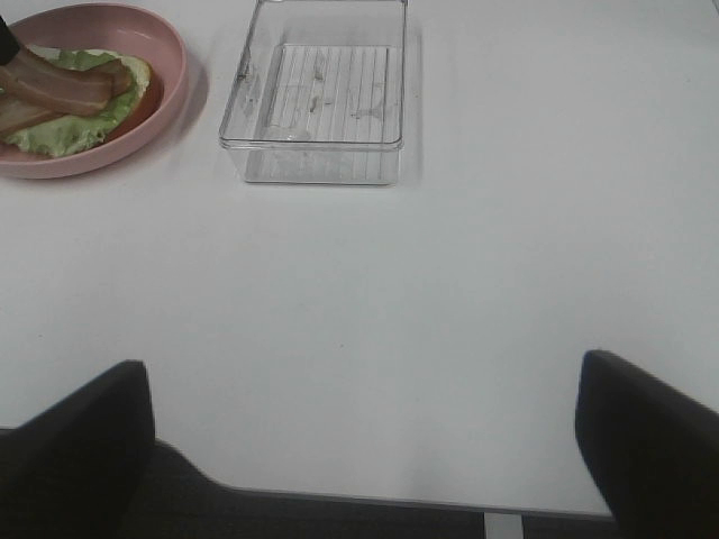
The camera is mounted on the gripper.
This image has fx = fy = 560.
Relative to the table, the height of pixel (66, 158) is 26 millimetres.
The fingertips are 212 millimetres off the table.
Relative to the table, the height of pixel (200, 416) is 0 millimetres.
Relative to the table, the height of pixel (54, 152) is 21 millimetres.
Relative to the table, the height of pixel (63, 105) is 33 millimetres.
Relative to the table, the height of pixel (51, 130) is 28 millimetres.
